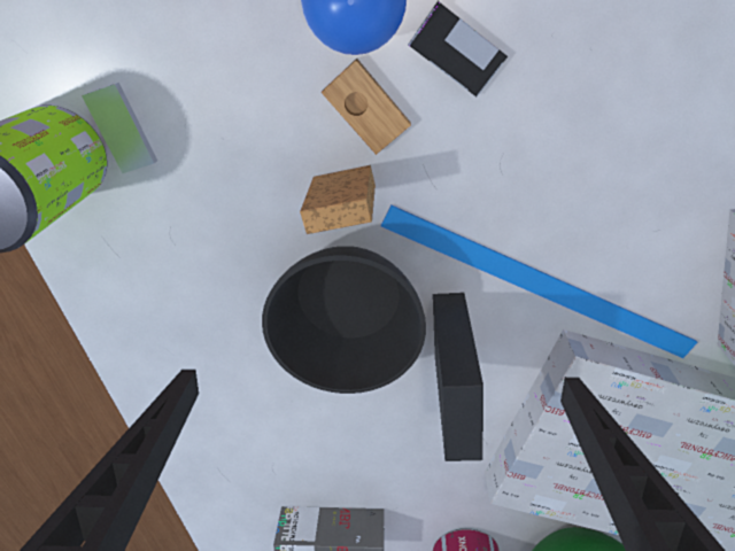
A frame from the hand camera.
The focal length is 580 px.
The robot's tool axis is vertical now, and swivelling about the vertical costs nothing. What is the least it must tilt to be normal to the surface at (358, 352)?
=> 67°
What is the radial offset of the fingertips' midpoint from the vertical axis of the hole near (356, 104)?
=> 2.6 centimeters
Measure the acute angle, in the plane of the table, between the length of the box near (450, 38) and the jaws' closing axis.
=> 34°
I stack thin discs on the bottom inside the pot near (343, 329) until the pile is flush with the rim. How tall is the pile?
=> 5.2 centimeters
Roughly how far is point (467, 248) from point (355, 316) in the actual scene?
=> 11.6 centimeters
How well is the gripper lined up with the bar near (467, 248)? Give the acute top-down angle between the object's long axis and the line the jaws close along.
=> 24°
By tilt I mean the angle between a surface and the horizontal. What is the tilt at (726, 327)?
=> 90°
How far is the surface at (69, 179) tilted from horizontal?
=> 90°
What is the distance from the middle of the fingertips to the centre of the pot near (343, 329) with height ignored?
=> 16.1 centimeters
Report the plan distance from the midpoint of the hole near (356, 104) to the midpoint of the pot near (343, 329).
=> 16.5 centimeters
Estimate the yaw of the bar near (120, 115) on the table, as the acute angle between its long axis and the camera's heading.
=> 22°
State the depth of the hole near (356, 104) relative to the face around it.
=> 0.9 centimeters
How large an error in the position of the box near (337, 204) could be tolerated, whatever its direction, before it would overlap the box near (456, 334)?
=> 10.9 centimeters
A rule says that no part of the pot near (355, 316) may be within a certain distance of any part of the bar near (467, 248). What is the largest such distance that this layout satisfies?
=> 2.1 centimeters
